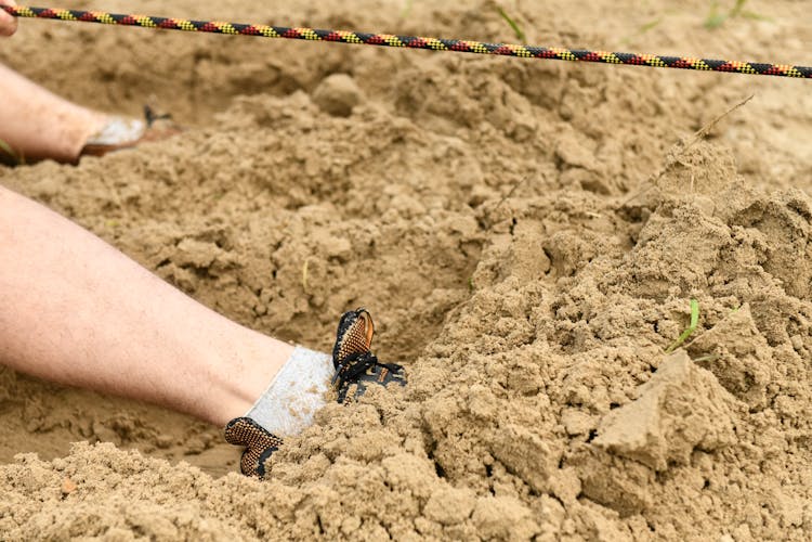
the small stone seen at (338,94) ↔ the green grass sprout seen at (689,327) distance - 2.0 ft
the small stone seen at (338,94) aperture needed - 0.2 ft
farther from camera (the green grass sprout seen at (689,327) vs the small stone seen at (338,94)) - The small stone
